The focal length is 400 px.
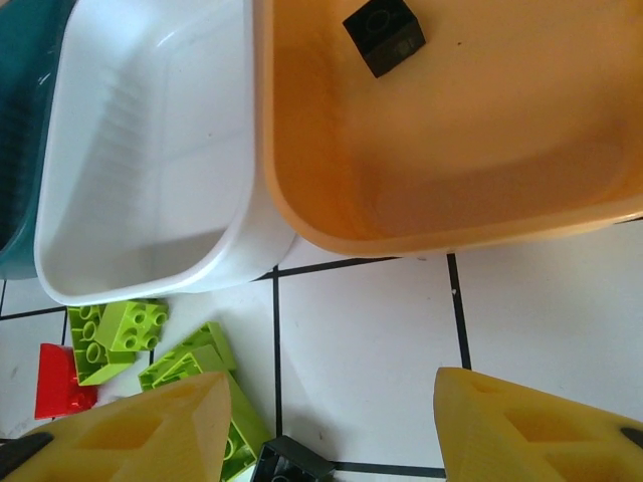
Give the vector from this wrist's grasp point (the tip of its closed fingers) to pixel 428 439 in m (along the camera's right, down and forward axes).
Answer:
(0.046, 0.053, 0.084)

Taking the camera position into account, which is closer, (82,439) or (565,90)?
(82,439)

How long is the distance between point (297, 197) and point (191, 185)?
0.137 metres

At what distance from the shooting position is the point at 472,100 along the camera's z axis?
19.8cm

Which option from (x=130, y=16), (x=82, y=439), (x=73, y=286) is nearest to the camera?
(x=82, y=439)

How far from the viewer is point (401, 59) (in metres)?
0.219

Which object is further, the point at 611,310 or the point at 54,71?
the point at 54,71

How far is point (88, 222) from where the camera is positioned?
265 millimetres

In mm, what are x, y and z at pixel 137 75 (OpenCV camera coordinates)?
(-150, -138, 320)

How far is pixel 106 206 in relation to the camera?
0.279m

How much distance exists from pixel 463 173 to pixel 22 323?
374mm

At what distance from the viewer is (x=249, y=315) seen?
23.5 cm

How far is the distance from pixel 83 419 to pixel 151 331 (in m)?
0.204

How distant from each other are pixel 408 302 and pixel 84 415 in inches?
5.94

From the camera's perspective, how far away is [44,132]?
0.863ft

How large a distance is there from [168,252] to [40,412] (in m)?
0.128

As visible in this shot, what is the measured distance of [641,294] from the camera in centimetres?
15.4

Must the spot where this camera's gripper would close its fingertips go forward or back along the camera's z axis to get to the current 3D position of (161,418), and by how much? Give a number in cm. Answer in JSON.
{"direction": "back", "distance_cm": 2.4}

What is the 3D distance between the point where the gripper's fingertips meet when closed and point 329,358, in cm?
11.6

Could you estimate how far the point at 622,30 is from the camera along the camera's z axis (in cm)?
17.3

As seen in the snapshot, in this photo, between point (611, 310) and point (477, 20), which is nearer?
point (611, 310)

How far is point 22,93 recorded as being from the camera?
39.6cm

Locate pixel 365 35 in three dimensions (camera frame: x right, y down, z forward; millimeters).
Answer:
(24, -112, 211)

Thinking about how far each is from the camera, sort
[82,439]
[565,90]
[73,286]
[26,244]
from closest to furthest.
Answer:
[82,439], [565,90], [73,286], [26,244]

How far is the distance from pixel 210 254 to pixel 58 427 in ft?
0.362

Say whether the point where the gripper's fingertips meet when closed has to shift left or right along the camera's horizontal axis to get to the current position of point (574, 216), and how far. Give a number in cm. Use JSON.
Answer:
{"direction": "right", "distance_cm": 7.1}

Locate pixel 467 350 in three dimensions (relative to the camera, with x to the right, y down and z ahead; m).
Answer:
(0.066, 0.048, 0.178)
